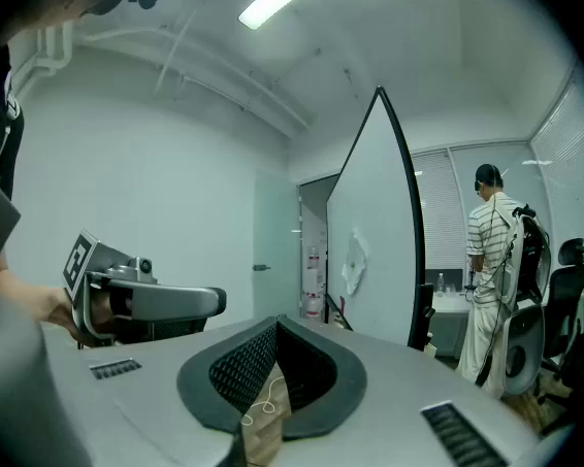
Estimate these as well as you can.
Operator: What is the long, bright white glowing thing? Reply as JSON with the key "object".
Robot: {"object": "ceiling light"}
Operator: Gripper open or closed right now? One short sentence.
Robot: The gripper looks open, with a gap between its dark jaws.
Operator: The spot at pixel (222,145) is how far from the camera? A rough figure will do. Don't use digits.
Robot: one hundred sixty-eight centimetres
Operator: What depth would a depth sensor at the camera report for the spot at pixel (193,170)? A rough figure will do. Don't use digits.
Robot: one hundred forty centimetres
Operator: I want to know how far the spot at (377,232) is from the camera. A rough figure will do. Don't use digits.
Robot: forty-nine centimetres
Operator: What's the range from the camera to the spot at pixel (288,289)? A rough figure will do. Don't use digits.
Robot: two hundred twenty-two centimetres
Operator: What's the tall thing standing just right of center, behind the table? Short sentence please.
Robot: It's a large white panel with a black frame, like a whiteboard or divider.
